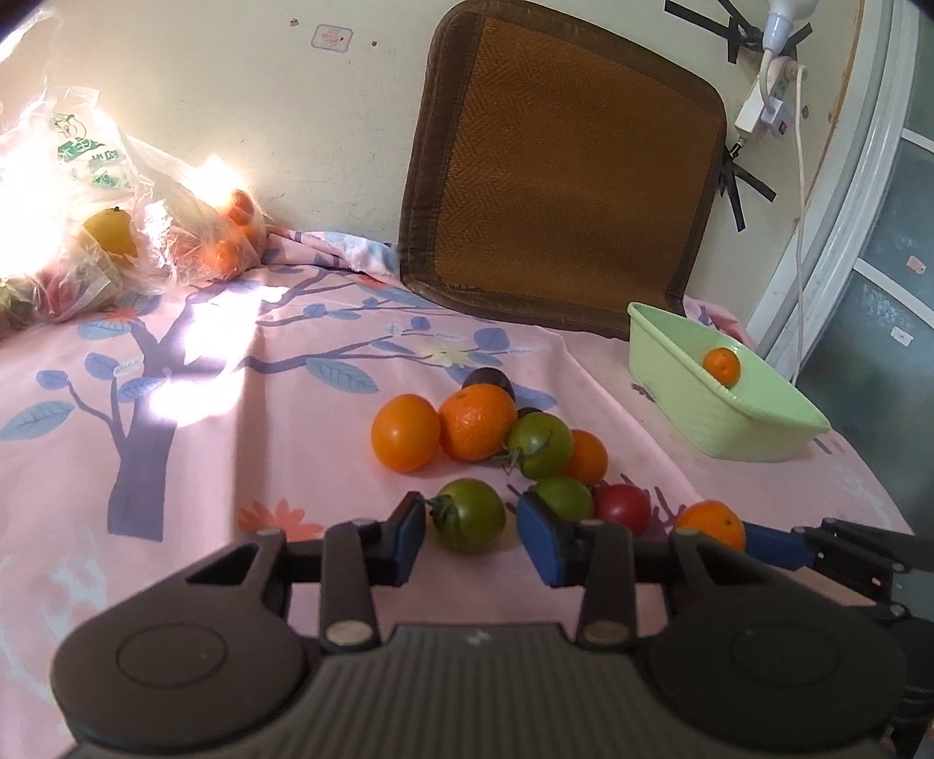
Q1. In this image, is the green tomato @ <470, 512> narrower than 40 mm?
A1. Yes

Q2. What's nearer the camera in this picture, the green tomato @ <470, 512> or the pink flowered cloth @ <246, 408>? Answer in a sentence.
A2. That would be the green tomato.

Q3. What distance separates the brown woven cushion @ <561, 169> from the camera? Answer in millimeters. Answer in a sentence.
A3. I'd say 393 mm.

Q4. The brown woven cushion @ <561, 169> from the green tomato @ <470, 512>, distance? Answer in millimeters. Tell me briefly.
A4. Estimated: 378 mm.

